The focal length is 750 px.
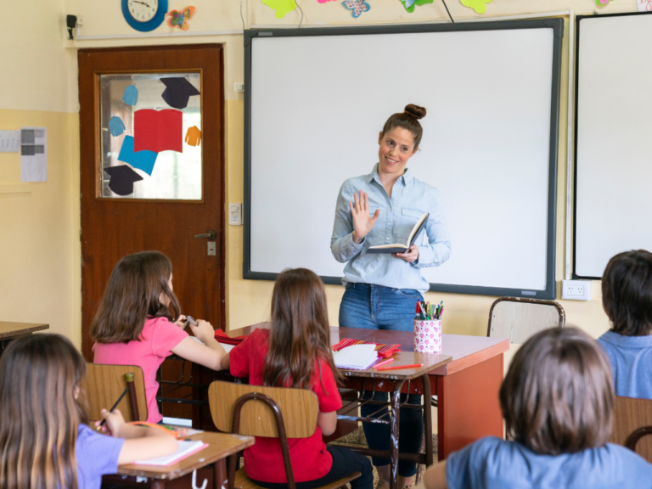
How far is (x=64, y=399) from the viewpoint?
5.14 feet

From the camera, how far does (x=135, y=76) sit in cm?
461

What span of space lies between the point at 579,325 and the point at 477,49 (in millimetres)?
1471

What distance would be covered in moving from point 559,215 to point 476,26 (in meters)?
1.04

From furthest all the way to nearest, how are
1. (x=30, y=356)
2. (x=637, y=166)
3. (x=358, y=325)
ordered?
1. (x=637, y=166)
2. (x=358, y=325)
3. (x=30, y=356)

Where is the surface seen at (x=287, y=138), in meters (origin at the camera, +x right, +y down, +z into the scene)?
(-0.22, -0.59, 4.20)

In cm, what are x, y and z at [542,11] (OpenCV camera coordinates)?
(106, -115, 365)

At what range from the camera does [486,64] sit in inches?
148

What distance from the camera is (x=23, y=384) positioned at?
1.56m

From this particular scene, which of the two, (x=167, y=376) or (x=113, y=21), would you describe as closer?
(x=167, y=376)

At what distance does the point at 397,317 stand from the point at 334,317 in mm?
1343

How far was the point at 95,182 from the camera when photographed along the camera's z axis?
4.74 m

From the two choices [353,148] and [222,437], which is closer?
[222,437]

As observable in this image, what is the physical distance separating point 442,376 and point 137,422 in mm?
1024

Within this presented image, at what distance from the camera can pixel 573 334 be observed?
128 cm

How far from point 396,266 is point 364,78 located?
4.98ft

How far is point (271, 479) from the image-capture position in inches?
84.4

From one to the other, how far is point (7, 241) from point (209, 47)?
1606 millimetres

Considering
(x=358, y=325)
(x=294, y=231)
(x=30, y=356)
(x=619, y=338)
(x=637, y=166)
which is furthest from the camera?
(x=294, y=231)

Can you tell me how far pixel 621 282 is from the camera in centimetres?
185

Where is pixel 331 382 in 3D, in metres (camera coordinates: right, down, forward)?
(0.02, 0.40, 2.15)

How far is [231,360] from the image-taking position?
2326 mm
